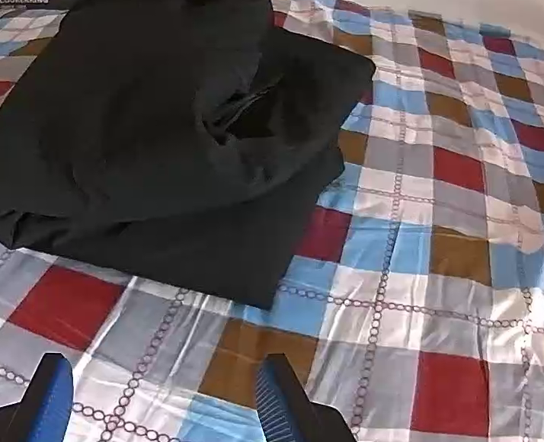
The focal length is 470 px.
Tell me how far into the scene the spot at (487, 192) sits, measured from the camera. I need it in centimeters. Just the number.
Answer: 48.7
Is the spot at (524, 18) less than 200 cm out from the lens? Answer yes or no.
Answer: Yes
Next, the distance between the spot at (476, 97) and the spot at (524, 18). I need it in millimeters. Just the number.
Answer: 311
